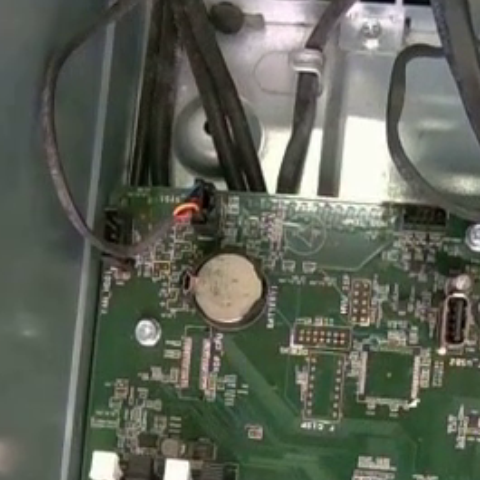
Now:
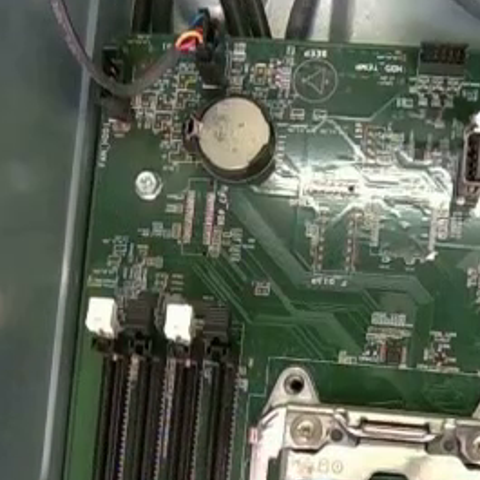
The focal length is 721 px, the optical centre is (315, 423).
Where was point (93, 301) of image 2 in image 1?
[96, 453]
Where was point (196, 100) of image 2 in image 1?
[193, 251]
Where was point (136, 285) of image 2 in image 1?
[137, 426]
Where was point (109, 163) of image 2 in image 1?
[111, 310]
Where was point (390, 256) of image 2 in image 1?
[375, 403]
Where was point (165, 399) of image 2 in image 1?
out of view
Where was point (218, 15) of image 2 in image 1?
[213, 160]
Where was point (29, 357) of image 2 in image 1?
out of view
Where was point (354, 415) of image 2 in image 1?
out of view
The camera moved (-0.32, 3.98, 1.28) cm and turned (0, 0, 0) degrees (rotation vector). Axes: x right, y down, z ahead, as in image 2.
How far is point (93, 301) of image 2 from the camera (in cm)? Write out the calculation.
Same point in image 1: (96, 453)
Lens distortion: small
With the camera's turn undone = (96, 453) rotated by (0, 0, 0) degrees = (96, 453)
Shift in y = 453 - 301 = 152 px
Pixels from centre = 453 - 423 = 30 px
Depth = (focal length * move down - pixels from centre * move ahead) / shift = (721 * 3.98 - 30 * 1.28) / 152 = (2869.58 - 38.4) / 152 = 2831.18 / 152 = 18.6 cm
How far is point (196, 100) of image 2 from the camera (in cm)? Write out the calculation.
Same point in image 1: (193, 251)
Lens distortion: small
With the camera's turn undone = (193, 251) rotated by (0, 0, 0) degrees = (193, 251)
Shift in y = 251 - 100 = 151 px
Pixels from centre = 251 - 423 = -172 px
Depth = (focal length * move down - pixels from centre * move ahead) / shift = (721 * 3.98 - (-172) * 1.28) / 151 = (2869.58 - (-220.16)) / 151 = 3089.74 / 151 = 20.5 cm
